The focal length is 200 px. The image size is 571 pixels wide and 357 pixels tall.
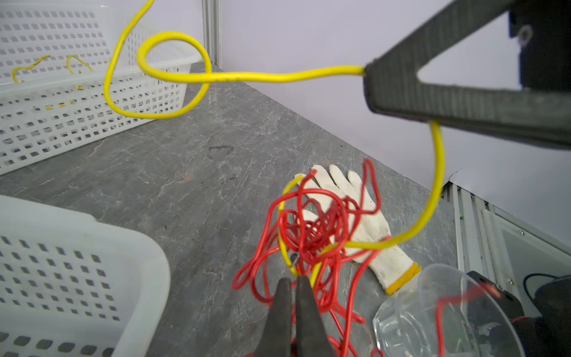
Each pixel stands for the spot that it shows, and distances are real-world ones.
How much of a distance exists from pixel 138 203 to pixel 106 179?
0.194 ft

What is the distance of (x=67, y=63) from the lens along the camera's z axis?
36.2cm

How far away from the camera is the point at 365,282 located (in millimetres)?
255

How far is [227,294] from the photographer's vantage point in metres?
0.209

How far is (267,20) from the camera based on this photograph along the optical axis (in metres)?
0.498

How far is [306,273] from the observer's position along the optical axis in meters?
0.126

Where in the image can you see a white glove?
(364, 222)

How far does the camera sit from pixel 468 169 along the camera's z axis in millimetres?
434

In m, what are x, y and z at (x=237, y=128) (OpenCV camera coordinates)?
(-0.104, -0.090, 0.403)

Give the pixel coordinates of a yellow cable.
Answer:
[278,77]

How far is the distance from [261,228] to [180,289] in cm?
10.7

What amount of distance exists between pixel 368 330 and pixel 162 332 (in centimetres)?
20.6

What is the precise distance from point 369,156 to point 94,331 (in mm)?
471

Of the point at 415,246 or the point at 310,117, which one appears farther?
the point at 310,117

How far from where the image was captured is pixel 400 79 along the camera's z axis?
6.5 cm

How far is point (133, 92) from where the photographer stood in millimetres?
282

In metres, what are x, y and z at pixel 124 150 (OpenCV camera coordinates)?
(-0.247, -0.035, 0.299)

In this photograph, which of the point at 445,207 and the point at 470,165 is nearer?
the point at 445,207

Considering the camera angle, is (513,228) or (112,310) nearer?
(112,310)
